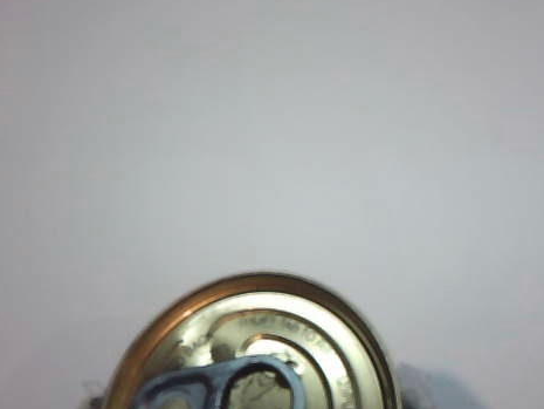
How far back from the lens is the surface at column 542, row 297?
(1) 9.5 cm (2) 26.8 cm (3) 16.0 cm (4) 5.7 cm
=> (3)
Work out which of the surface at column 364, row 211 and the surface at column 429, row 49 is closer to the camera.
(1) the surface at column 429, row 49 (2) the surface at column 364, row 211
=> (2)
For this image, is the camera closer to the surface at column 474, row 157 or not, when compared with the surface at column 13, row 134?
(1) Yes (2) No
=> (1)
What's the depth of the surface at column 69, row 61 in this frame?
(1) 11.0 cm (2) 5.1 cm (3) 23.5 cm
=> (3)
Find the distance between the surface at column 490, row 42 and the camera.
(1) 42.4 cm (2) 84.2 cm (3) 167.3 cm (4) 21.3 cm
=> (4)
